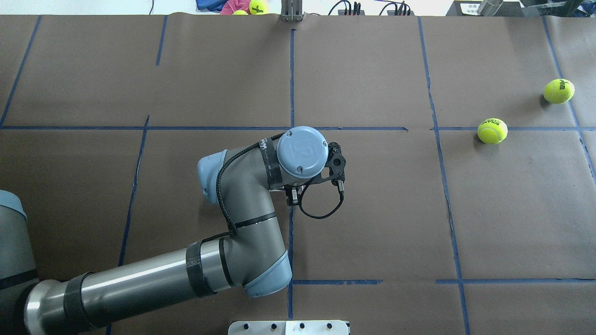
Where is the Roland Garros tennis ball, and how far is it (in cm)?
(491, 130), 83.6 cm
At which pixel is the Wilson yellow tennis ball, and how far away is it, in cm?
(557, 90), 89.0 cm
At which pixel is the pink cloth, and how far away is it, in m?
(231, 6), 1.158 m
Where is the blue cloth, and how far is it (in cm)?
(203, 5), 117.4 cm
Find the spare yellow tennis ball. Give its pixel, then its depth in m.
(256, 7), 1.121 m
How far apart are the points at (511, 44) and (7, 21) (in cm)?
157.3
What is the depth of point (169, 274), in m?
0.470
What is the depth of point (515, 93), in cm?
94.1
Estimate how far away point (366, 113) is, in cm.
91.6
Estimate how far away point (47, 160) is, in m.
0.857
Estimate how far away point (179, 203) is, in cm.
82.0
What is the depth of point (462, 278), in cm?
76.2
